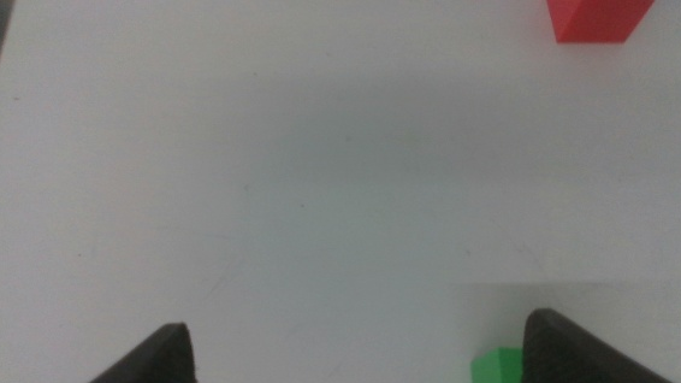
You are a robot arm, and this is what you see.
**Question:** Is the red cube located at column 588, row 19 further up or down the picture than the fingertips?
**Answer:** up

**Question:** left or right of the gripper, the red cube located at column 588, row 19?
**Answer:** right

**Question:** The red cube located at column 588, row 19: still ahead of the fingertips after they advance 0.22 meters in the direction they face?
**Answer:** yes

